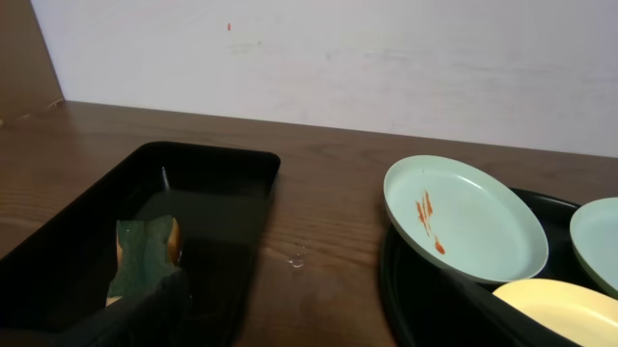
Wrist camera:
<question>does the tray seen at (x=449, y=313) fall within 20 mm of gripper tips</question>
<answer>No.</answer>
